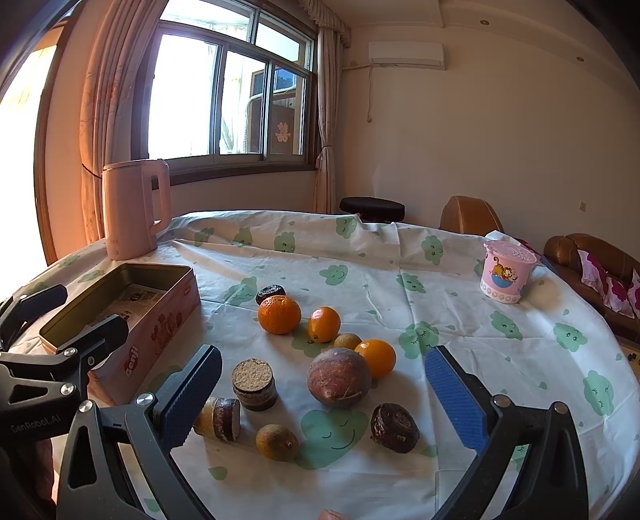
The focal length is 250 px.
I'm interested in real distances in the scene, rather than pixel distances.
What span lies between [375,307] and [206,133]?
160.3 centimetres

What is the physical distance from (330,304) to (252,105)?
6.336ft

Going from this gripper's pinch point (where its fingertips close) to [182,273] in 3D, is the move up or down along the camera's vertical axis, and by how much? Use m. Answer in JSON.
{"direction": "up", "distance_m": 0.039}

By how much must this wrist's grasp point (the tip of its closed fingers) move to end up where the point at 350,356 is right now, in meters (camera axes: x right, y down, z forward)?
(0.019, 0.024, 0.046)

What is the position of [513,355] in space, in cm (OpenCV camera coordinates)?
(23.3, 9.8, 22.1)

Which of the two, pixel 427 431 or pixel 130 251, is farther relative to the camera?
pixel 130 251

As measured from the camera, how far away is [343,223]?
48.7 cm

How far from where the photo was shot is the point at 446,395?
0.082 m

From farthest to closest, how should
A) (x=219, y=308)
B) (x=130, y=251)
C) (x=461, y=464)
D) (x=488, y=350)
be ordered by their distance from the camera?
1. (x=130, y=251)
2. (x=219, y=308)
3. (x=488, y=350)
4. (x=461, y=464)

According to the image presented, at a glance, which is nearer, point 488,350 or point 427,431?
point 427,431

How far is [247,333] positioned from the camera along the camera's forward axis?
255 mm

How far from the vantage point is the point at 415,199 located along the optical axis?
7.601 ft

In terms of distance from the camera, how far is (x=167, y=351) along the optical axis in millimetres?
215

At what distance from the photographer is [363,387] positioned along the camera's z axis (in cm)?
16.4

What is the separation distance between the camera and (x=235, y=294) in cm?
32.5

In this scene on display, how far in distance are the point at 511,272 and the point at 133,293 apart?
0.595 m

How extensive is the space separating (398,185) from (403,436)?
2557 millimetres

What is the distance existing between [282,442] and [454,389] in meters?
0.111

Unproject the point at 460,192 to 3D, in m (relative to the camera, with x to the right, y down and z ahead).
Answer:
(1.369, -0.828, 2.065)

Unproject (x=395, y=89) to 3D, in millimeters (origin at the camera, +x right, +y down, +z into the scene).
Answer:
(747, -1923, 1925)

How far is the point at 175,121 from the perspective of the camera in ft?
3.445

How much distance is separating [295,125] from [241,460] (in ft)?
8.318

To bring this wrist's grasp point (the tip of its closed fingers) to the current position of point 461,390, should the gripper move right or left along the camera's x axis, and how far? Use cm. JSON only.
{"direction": "right", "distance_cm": 4.9}

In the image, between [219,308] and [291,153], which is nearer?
[219,308]

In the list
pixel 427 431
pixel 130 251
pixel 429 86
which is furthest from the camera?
pixel 429 86

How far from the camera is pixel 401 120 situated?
6.717 feet

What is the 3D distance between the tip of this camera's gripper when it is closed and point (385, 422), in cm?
7.6
